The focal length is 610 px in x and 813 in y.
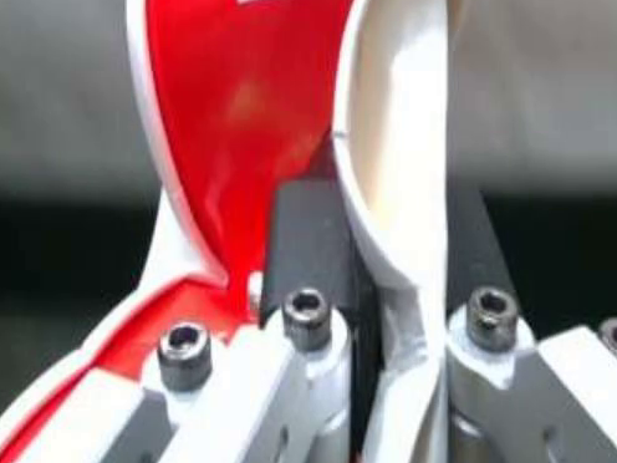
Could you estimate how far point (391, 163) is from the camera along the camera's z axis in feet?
0.380

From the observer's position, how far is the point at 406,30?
122 millimetres

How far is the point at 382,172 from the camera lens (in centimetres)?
11.5

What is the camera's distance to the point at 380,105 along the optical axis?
11.8cm

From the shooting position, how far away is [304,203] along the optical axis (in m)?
0.120
